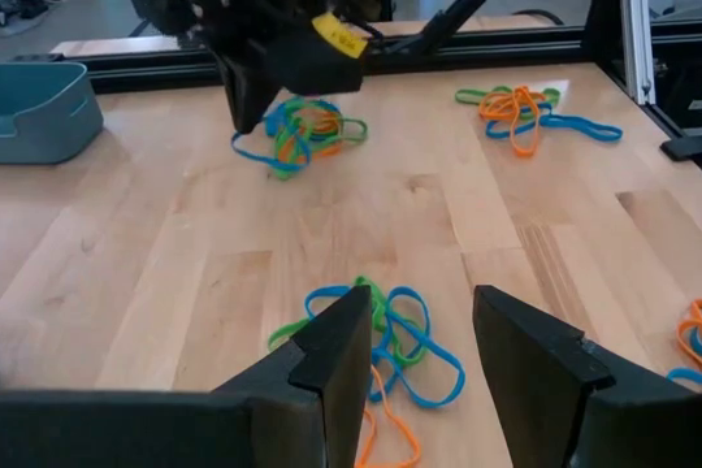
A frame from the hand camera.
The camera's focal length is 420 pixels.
> Would the corner teal basket at [34, 115] remain out ahead of the end effector after it moves 40 cm forward?
no
> How far sideways must you move the gripper to be aligned with the corner teal basket at [34, 115], in centimeters? Tell me briefly.
32.0 cm to the left or so.
